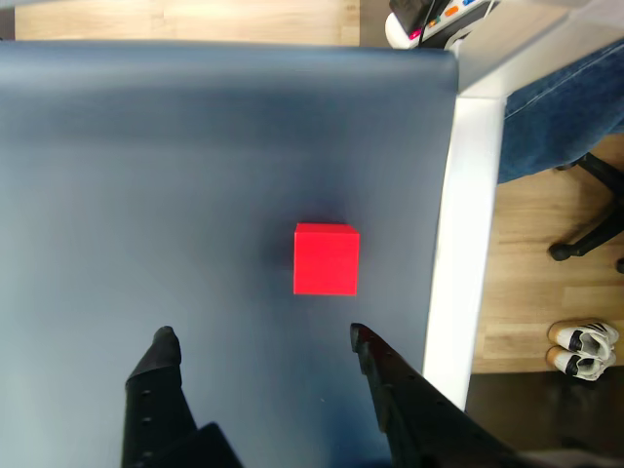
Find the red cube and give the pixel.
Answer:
(327, 259)

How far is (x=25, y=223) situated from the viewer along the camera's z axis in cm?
18.9

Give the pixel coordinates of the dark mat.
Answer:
(194, 176)
